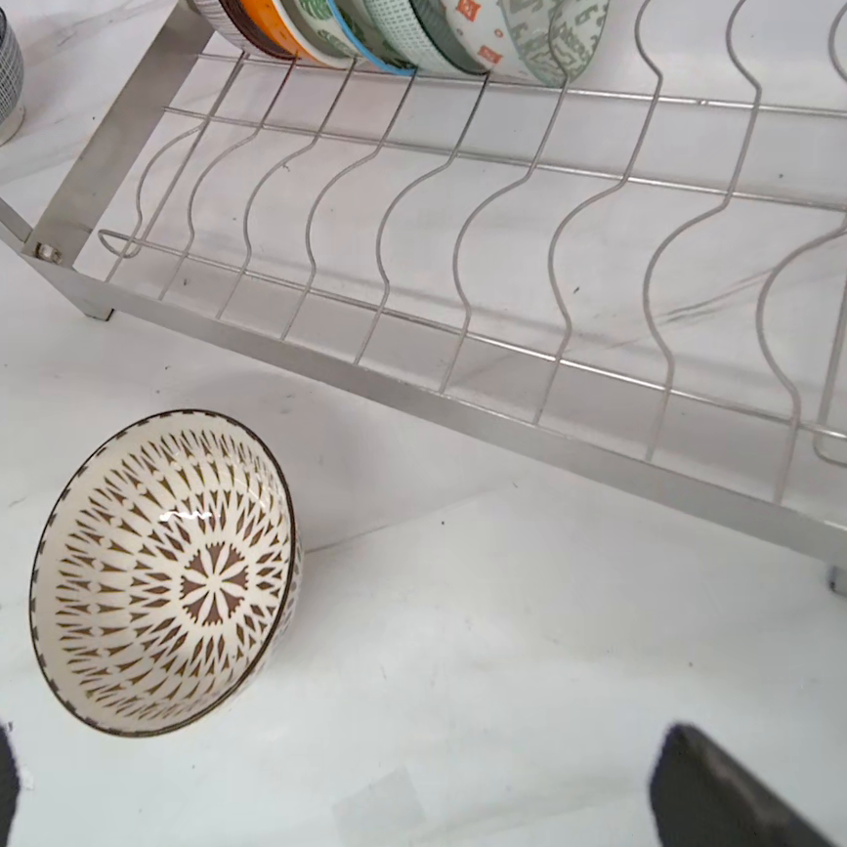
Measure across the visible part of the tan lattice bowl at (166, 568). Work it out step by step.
Actual size ≈ 10.6 cm
Edges: (54, 506), (270, 640)
Size in the image = √((270 − 54)² + (640 − 506)²) = 254 px
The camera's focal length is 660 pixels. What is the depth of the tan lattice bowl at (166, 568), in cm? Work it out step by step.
Distance = focal length × actual size / size in the image = 660 × 10.6 / 254 = 27.5 cm
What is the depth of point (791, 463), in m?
0.241
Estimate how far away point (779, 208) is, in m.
0.277
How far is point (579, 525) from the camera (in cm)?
25.7
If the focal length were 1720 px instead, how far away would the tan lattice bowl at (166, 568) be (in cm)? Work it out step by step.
Distance = focal length × actual size / size in the image = 1720 × 10.6 / 254 = 71.8 cm
